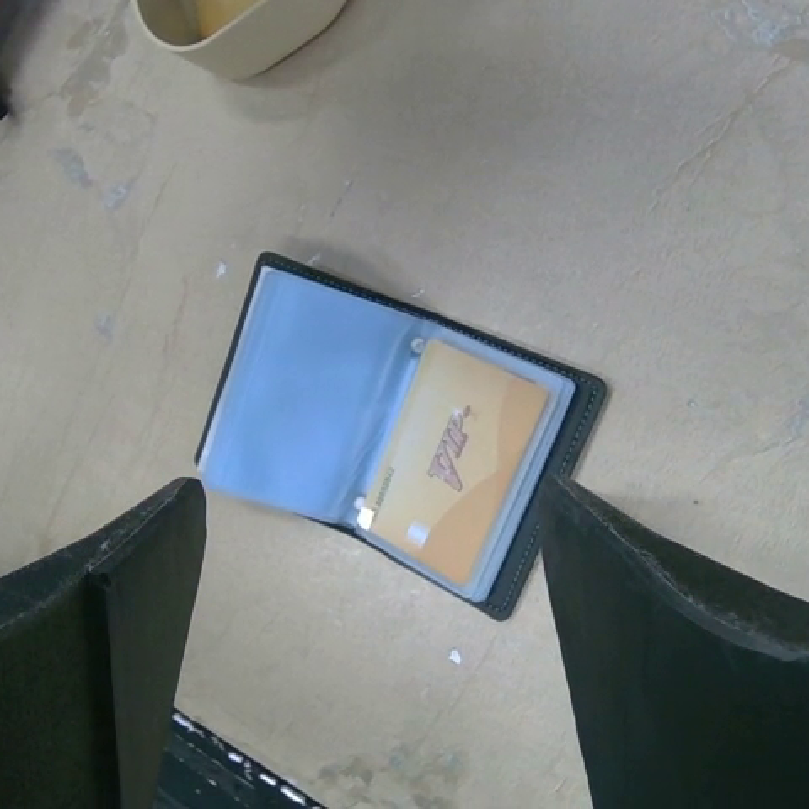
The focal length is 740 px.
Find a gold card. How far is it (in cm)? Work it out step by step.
Location: (471, 413)
Opposite edges: (409, 555), (491, 363)
Apparent size = sqrt((491 - 409)^2 + (555 - 363)^2) = 209 px
Actual size ≈ 8.5 cm
Distance from the camera = focal length * actual size / apparent size = 740 * 8.5 / 209 = 30.1 cm
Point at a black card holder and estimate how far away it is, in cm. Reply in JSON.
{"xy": [589, 388], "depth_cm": 27.5}
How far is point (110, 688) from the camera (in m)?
0.097
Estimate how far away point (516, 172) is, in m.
0.290
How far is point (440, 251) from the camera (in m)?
0.306
